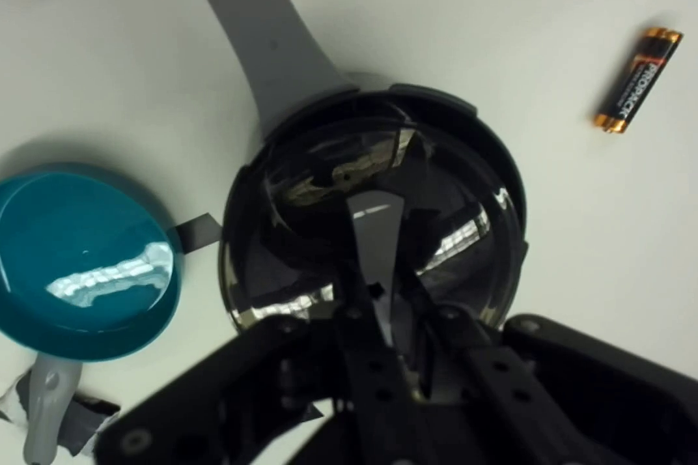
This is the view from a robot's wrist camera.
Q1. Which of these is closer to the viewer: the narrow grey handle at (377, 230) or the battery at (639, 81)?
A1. The narrow grey handle.

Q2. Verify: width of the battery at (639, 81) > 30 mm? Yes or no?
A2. No.

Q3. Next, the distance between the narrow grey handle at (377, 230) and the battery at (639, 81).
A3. 171 mm.

